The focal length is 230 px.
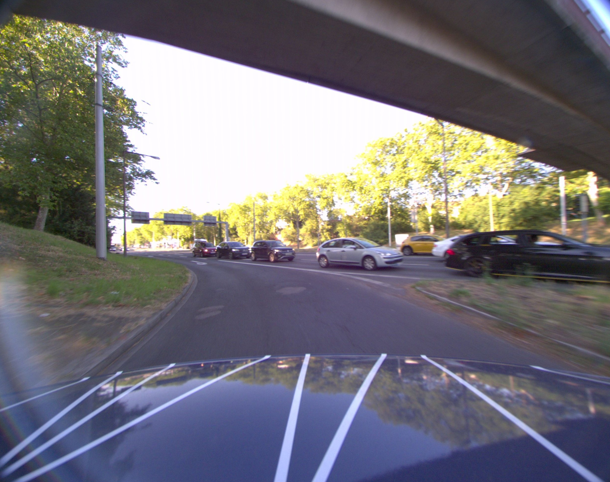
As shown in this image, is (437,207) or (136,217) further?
(437,207)

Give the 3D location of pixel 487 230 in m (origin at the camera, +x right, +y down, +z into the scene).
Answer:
(28.67, -1.69, 34.88)

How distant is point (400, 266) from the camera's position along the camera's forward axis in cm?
920

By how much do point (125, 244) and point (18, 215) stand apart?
701 cm

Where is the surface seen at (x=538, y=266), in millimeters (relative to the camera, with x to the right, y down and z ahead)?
(6033, 666, 5706)

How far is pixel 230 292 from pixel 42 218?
17.2 meters

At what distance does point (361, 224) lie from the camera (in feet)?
175

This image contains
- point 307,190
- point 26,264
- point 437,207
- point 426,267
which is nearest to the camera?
point 26,264

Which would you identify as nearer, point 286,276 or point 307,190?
point 286,276

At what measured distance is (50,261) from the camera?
7.69m

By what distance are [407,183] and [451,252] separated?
40607 mm

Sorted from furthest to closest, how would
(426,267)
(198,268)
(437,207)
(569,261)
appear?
1. (437,207)
2. (198,268)
3. (426,267)
4. (569,261)

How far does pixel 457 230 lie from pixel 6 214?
55351 millimetres

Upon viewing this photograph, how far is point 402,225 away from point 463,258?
45.2 meters

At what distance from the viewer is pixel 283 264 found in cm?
1498

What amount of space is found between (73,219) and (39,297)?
20.6 meters

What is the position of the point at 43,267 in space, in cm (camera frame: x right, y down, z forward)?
(-797, 79, 700)

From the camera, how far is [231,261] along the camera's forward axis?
18.7 m

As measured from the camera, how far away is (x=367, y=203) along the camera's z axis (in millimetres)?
45775

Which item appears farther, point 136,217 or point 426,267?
point 136,217

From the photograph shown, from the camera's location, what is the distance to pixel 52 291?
447 centimetres

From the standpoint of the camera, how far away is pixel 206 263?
1754 centimetres

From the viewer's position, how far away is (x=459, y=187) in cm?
3654
